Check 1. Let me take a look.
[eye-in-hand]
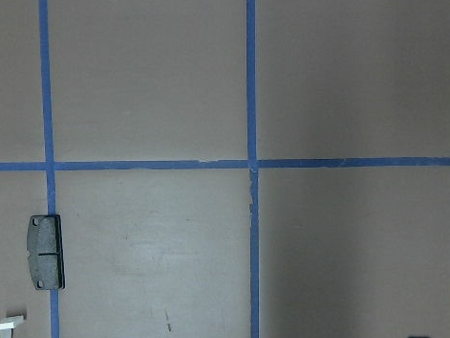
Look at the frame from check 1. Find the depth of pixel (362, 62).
512 mm
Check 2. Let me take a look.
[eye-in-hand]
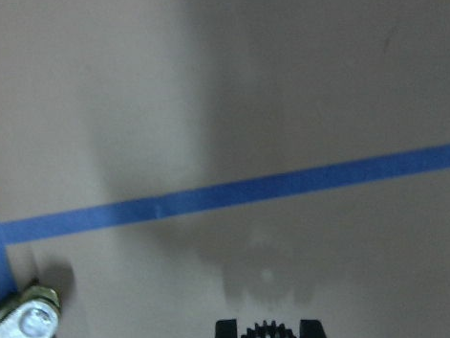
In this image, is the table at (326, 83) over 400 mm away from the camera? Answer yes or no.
No
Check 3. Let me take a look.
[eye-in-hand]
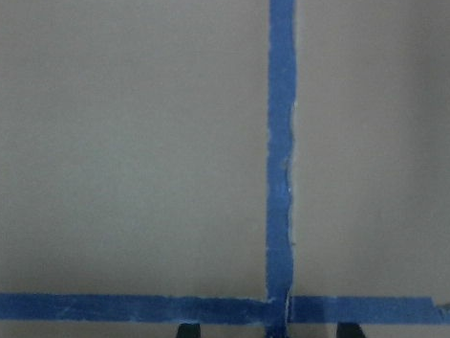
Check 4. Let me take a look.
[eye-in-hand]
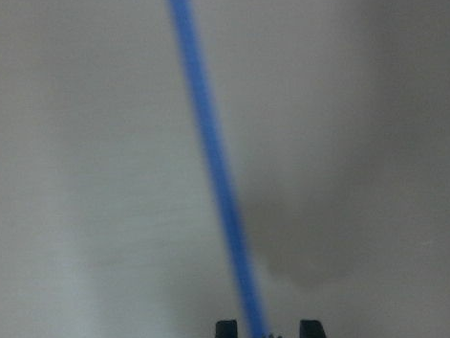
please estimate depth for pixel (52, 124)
225 mm
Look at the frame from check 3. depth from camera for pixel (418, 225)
156 mm
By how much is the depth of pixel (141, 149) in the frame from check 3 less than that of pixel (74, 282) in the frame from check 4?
69 mm
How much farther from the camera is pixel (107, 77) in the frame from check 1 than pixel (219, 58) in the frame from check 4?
309 mm
